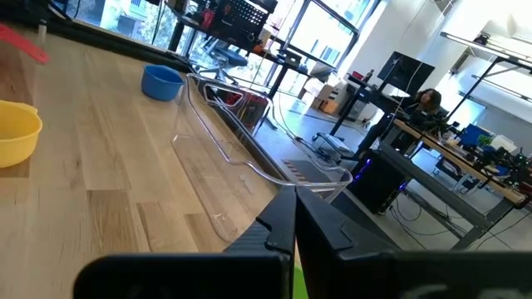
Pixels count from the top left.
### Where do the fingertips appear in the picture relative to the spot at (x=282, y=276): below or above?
Above

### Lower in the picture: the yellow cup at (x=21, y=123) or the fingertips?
The fingertips

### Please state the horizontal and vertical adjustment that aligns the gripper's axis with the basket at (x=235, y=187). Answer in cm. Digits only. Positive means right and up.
[-6.5, -14.1]

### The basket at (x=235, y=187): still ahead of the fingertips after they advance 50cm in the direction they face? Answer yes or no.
No

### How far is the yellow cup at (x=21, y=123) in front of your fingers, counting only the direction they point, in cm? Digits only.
16.7

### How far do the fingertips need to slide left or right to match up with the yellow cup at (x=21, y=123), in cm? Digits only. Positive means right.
-26.6

